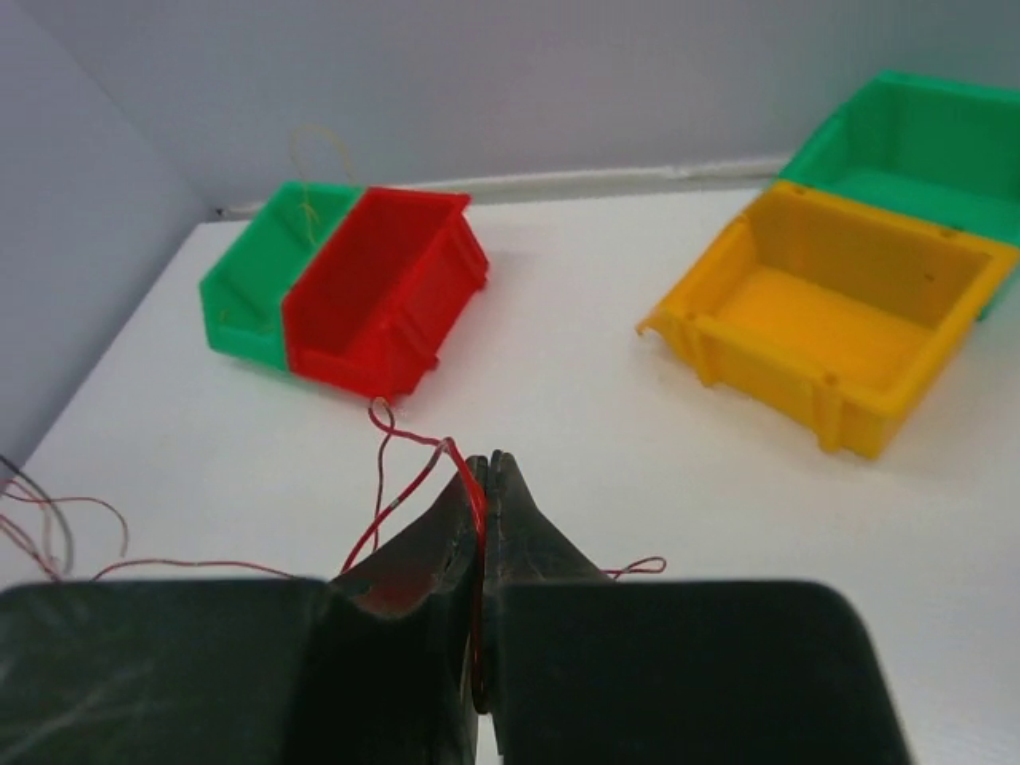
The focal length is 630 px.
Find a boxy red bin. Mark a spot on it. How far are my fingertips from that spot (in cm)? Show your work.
Where the fingertips would meet: at (491, 468), depth ≈ 14.9 cm
Boxy red bin: at (434, 262), depth ≈ 49.5 cm
Forward = object depth − fingertip depth = 49.5 − 14.9 = 34.6 cm
Right of the fingertips ≈ -5.7 cm
Down from the fingertips ≈ -11.7 cm
Total distance = √(forward² + right² + down²) = √(34.6² + (-5.7)² + (-11.7)²) = 37.0 cm
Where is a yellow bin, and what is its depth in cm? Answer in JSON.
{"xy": [826, 303], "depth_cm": 43.2}
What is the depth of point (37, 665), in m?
0.031
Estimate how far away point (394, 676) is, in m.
0.050
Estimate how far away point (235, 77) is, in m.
0.648
